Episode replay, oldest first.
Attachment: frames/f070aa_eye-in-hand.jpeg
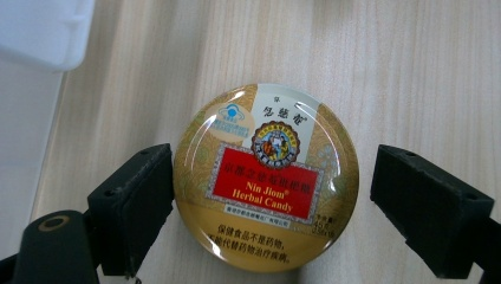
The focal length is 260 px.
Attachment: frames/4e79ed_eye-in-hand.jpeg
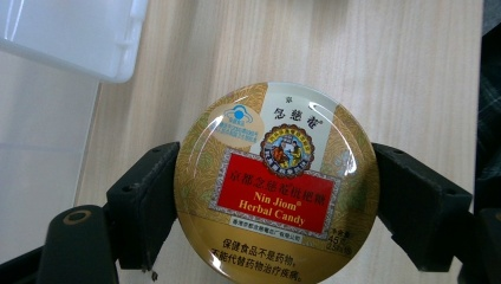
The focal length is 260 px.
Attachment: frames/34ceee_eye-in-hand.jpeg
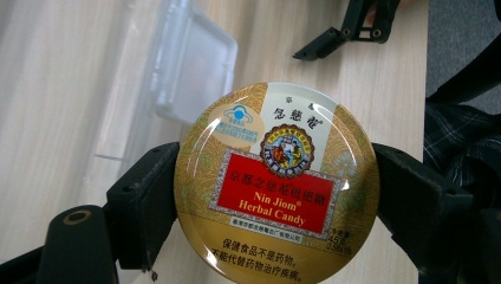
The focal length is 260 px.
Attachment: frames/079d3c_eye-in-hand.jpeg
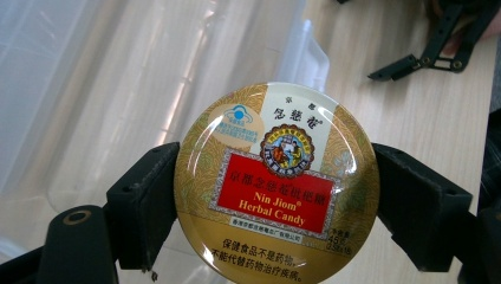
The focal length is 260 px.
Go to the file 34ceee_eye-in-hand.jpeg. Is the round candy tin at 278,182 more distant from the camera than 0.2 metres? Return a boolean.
False
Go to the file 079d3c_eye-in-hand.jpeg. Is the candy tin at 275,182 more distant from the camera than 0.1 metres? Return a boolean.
False
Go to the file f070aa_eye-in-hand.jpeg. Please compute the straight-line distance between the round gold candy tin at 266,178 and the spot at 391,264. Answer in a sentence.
Going straight from the round gold candy tin at 266,178 to the spot at 391,264 covers 0.077 metres.
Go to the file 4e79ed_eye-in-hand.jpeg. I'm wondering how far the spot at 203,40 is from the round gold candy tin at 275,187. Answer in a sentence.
From the round gold candy tin at 275,187 to the spot at 203,40 it is 0.107 metres.
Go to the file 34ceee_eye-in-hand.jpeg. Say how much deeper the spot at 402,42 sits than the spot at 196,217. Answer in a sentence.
The offset in depth of the spot at 402,42 relative to the spot at 196,217 is 0.169 metres.
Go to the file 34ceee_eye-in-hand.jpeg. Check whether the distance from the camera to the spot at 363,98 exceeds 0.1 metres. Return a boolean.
True
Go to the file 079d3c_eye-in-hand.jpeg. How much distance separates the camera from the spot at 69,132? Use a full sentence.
The distance between the camera and the spot at 69,132 comes out to 0.248 metres.
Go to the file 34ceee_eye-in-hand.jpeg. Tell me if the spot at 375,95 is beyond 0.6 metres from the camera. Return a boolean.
False
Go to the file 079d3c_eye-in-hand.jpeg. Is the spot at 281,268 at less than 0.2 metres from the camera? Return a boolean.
True
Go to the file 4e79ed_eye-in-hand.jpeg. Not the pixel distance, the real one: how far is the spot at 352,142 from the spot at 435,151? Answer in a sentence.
As the crow flies, the spot at 352,142 to the spot at 435,151 is 0.103 metres.
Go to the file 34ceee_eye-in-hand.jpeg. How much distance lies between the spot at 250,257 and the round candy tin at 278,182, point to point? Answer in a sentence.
The real-world distance between the spot at 250,257 and the round candy tin at 278,182 is approximately 0.025 metres.
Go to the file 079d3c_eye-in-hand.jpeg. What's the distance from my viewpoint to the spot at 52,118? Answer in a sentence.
The range from the camera to the spot at 52,118 is 0.250 metres.
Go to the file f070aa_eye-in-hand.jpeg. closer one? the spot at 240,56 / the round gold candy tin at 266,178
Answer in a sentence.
In the comparison between the spot at 240,56 and the round gold candy tin at 266,178, the closer to the camera is the round gold candy tin at 266,178.
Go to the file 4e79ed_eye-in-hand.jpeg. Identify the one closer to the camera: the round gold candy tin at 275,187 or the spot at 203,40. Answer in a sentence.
Looking at the round gold candy tin at 275,187 and the spot at 203,40, the camera sits closer to the round gold candy tin at 275,187.
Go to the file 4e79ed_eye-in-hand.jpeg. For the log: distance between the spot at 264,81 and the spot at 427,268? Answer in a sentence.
The actual distance between the spot at 264,81 and the spot at 427,268 is close to 0.113 metres.
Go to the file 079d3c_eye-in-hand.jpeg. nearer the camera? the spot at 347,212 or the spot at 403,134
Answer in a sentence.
Between the spot at 403,134 and the spot at 347,212, the nearer to the camera turns out to be the spot at 347,212.
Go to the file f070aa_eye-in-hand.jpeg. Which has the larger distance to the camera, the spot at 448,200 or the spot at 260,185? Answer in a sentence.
Between the spot at 448,200 and the spot at 260,185, the more distant from the lens is the spot at 260,185.
